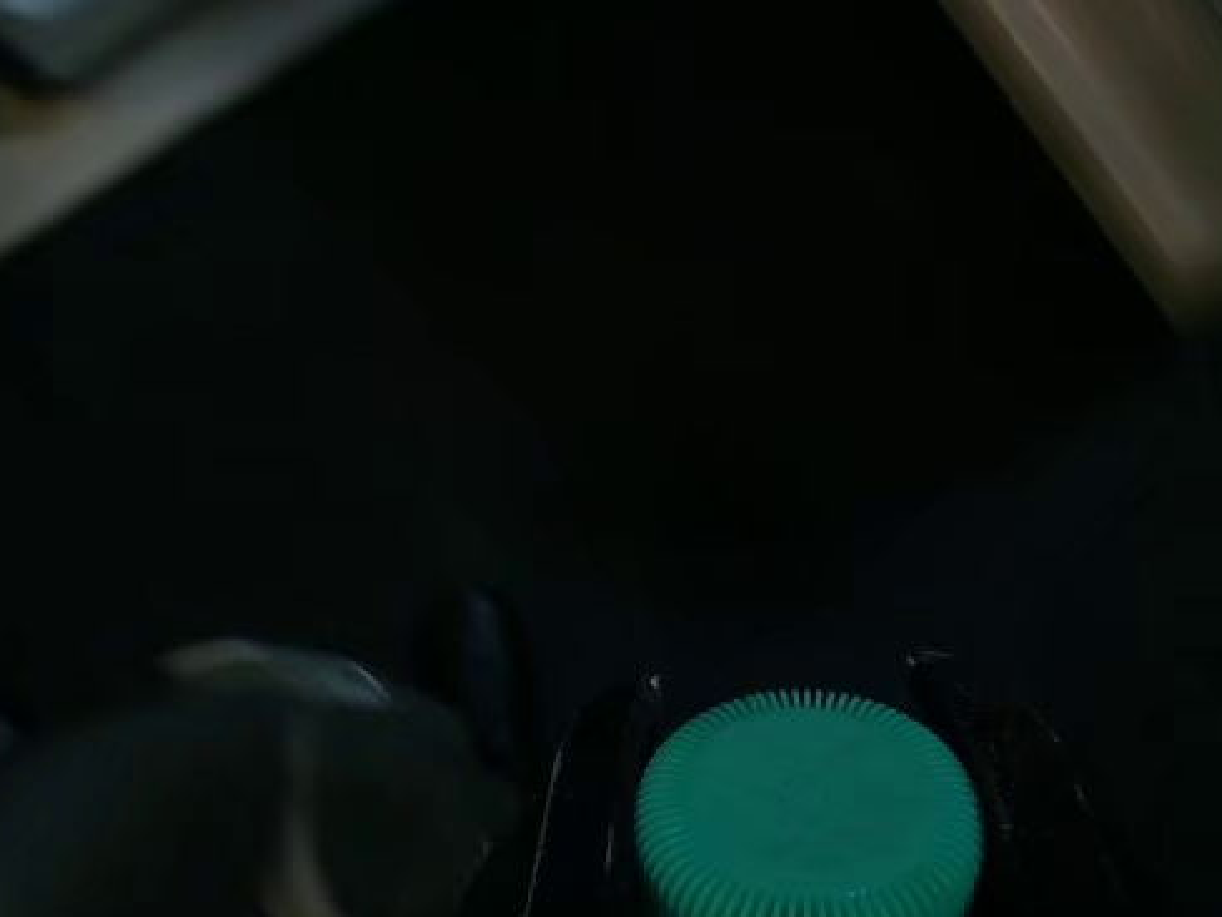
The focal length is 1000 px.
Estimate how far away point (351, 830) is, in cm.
27.0
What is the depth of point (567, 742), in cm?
8.7
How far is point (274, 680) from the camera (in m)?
0.29
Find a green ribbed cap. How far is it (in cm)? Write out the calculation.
Location: (807, 818)
Opposite edges: (647, 876), (975, 876)
Size in pixels = 975 − 647 = 328 px
Real size ≈ 2.3 cm
Depth = focal length × real size ÷ size in pixels = 1000 × 2.3 ÷ 328 = 7.0 cm
